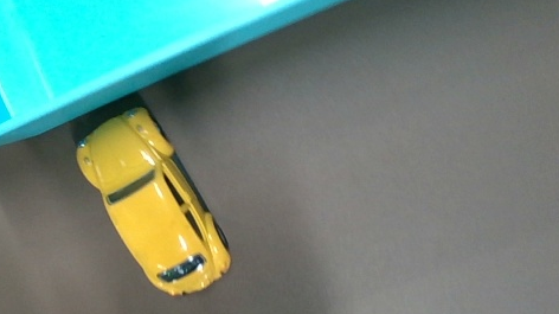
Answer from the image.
Prompt: From this photo, how wide is the yellow beetle car? Tell me briefly.
Response: 1.9 inches

Prompt: how long is the yellow beetle car
Tell me briefly.
Response: It's about 4.1 inches long.

Prompt: In this picture, how far from the camera is the yellow beetle car? Tell me briefly.
Response: It's roughly 9.2 inches from the lens.

